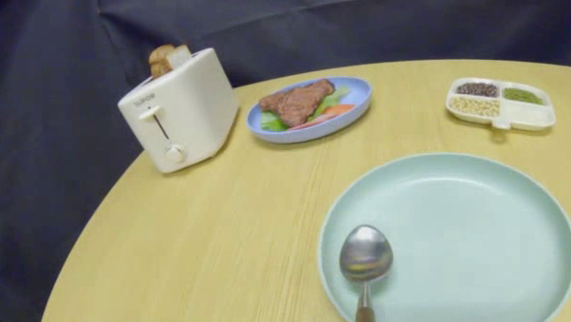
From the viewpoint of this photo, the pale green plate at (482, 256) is 0.192 m away.
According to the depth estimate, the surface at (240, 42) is 0.816 m from the camera.
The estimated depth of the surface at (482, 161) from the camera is 0.255 m.
